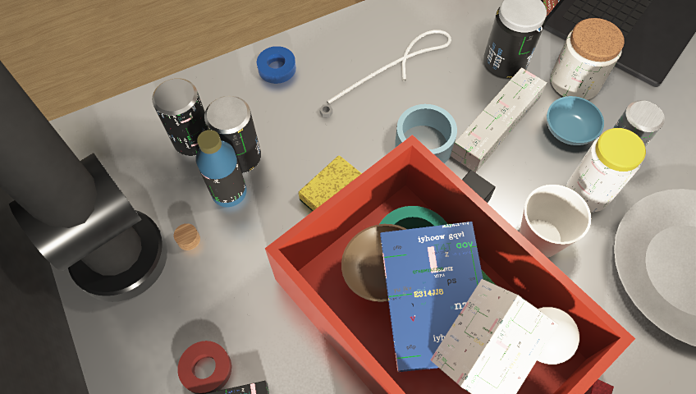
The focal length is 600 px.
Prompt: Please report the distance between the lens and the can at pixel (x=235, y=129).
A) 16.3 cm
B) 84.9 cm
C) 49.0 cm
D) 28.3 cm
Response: B

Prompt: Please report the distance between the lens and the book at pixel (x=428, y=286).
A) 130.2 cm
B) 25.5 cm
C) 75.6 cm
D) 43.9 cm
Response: C

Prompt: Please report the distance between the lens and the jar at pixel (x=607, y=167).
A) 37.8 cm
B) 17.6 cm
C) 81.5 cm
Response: C

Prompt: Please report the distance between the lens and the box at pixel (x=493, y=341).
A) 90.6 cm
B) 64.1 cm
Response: B

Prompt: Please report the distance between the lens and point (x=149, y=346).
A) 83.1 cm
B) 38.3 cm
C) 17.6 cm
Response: A

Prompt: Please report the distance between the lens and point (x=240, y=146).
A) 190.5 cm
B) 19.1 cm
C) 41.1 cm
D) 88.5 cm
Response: D

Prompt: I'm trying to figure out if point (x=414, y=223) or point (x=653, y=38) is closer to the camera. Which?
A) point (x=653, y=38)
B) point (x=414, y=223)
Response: B

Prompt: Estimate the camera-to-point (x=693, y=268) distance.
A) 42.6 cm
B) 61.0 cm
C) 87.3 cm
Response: C

